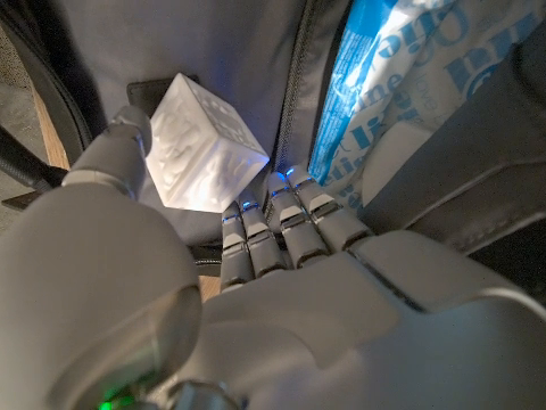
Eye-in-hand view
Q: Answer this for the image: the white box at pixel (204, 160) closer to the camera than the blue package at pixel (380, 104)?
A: yep
